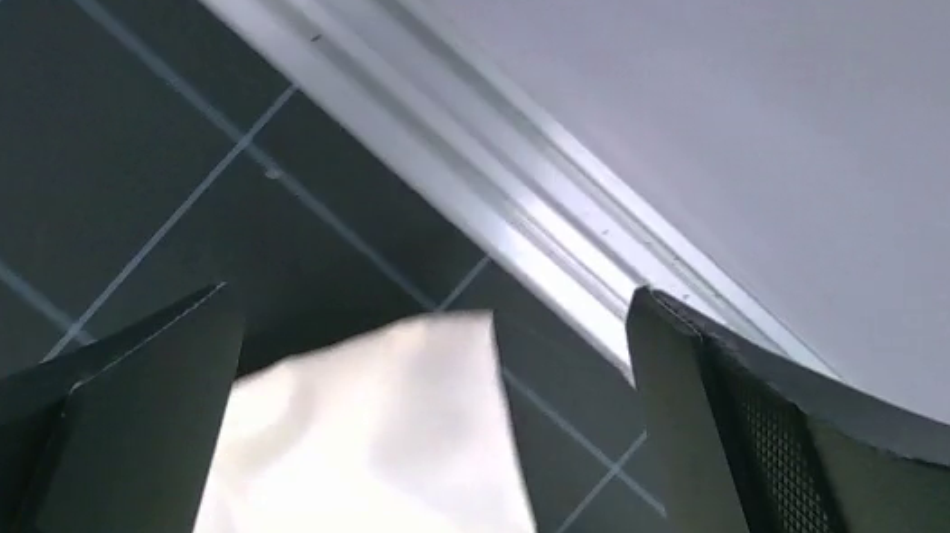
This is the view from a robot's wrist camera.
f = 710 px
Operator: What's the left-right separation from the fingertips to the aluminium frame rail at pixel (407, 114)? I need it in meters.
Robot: Left by 0.013 meters
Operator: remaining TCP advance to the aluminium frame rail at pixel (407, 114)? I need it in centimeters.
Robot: 14.9 centimeters
